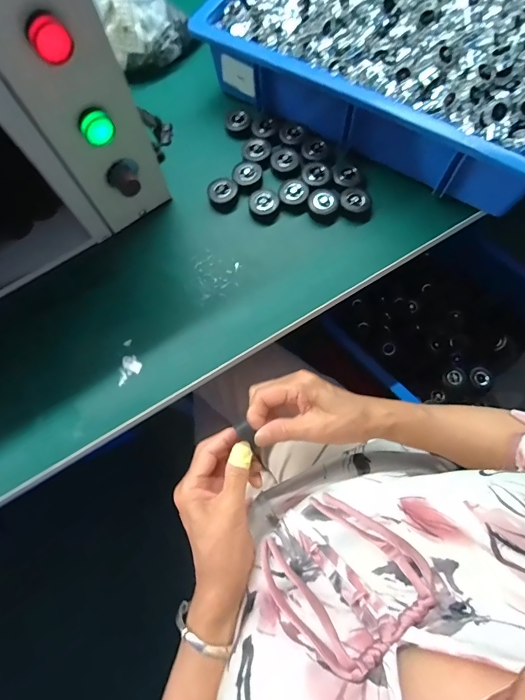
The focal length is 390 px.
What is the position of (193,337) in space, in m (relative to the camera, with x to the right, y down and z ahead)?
(-0.083, -0.015, 0.465)

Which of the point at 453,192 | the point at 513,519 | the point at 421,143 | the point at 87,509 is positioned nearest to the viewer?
the point at 513,519

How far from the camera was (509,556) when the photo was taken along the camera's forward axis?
25.0 centimetres

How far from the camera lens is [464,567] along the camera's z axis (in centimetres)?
25.2

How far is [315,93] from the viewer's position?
42.6 centimetres

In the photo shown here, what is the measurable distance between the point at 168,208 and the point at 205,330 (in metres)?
0.163

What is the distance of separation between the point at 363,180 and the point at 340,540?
40.0cm

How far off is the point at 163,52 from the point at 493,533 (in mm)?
660

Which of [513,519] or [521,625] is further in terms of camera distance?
[513,519]

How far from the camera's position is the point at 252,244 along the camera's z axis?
0.463 metres

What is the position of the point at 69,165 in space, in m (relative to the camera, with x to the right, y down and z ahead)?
(-0.185, -0.178, 0.367)

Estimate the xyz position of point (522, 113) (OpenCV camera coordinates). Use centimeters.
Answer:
(26.7, -24.4, 39.4)

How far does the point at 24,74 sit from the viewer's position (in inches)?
11.14

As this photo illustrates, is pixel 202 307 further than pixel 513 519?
Yes

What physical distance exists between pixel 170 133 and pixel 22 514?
533 millimetres

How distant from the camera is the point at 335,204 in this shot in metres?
0.454

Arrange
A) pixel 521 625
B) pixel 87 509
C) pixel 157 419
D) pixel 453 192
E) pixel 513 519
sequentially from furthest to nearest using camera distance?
pixel 157 419 > pixel 87 509 > pixel 453 192 > pixel 513 519 > pixel 521 625

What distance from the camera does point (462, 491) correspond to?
31.9 cm

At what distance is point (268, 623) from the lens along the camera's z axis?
0.300m

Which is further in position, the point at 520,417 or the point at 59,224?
the point at 59,224

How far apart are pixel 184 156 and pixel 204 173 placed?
0.041 metres

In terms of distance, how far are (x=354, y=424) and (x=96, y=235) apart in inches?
14.35

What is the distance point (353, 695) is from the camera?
22.0cm
